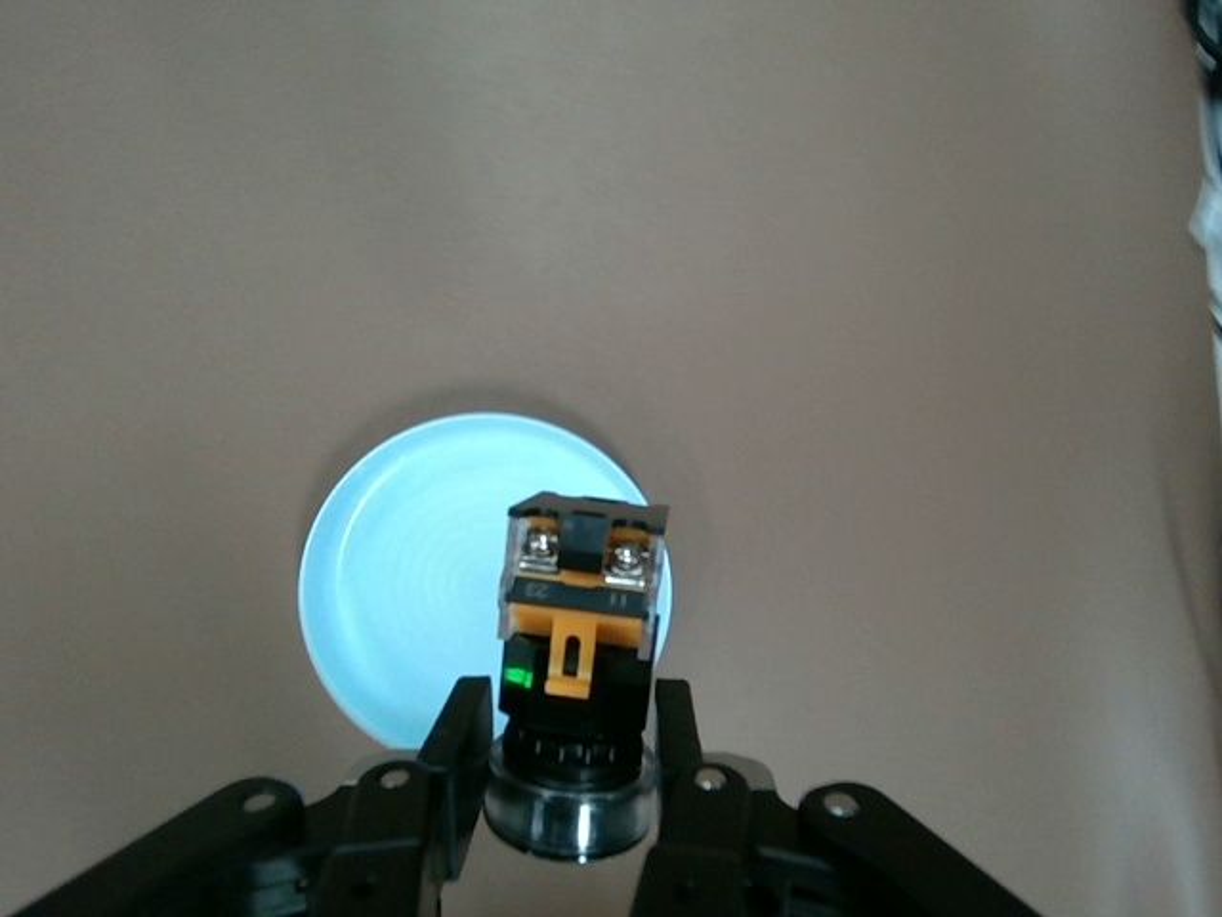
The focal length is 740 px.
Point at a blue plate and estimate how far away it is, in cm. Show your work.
Pixel: (405, 545)
Opposite edges: (324, 685), (551, 424)
Span in pixels = √((551 − 324)² + (685 − 424)²) = 346 px
True span ≈ 17.4 cm
Depth = focal length × true span / span in pixels = 740 × 17.4 / 346 = 37.2 cm
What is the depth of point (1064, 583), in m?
0.42
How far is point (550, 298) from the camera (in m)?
0.37
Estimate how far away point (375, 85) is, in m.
0.35
